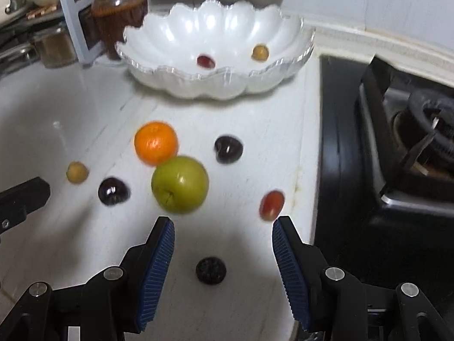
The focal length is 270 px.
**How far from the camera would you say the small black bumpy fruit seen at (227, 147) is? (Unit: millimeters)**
That's 254 millimeters.

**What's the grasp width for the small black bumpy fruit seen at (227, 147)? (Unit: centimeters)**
My estimate is 2.7 centimeters.

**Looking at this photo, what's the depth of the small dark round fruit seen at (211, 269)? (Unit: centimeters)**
Estimated at 18.0 centimeters.

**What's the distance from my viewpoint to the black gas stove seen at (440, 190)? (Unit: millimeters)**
Around 180 millimeters.

